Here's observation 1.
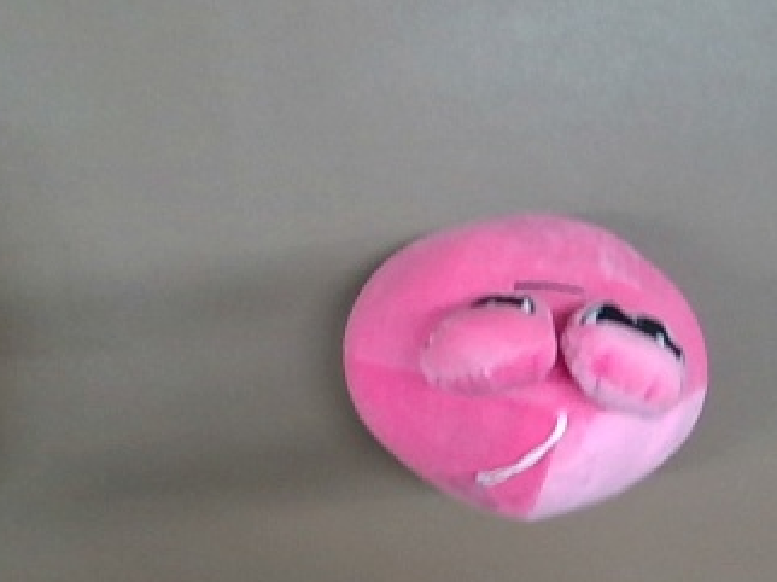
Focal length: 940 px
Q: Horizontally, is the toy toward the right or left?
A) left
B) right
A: B
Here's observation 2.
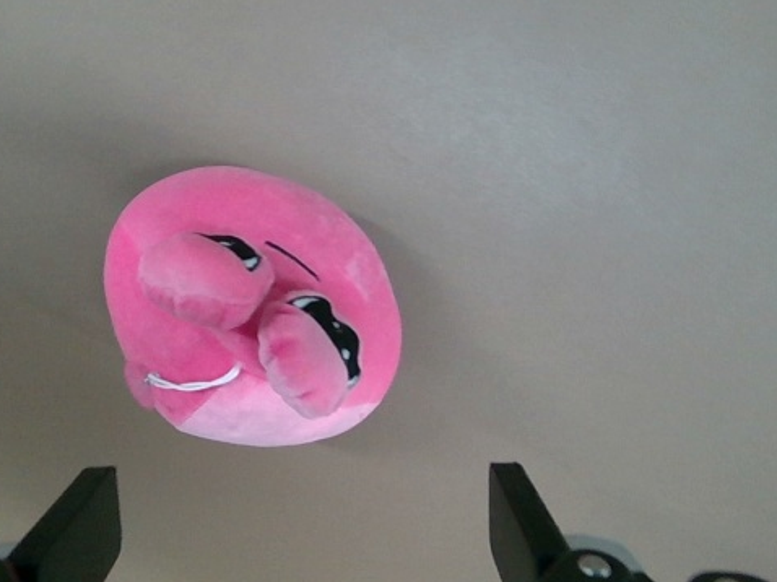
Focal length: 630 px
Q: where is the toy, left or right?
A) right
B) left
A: B
